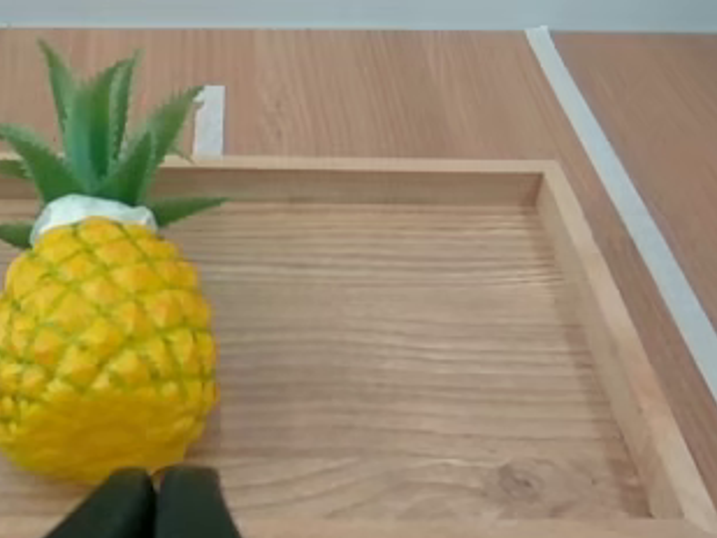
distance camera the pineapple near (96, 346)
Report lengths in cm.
19.6 centimetres
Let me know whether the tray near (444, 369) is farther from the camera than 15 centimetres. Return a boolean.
true
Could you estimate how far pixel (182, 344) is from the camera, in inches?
8.2 inches
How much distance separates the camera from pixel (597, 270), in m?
0.289 metres
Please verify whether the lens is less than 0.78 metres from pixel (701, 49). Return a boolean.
true
